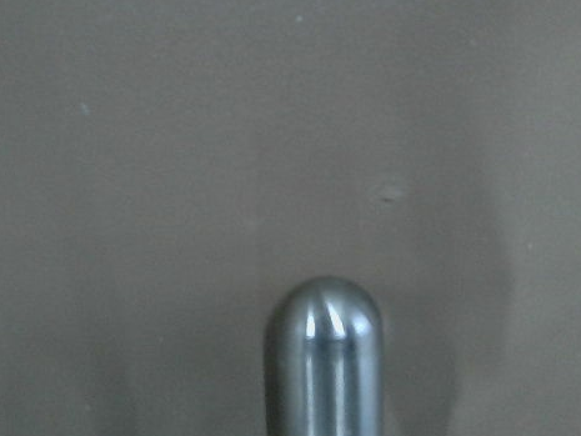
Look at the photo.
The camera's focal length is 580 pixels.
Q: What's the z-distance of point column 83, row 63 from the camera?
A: 124 mm
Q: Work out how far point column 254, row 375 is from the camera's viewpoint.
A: 150 mm
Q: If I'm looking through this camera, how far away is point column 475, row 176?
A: 142 mm
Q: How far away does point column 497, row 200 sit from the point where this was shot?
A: 145 mm
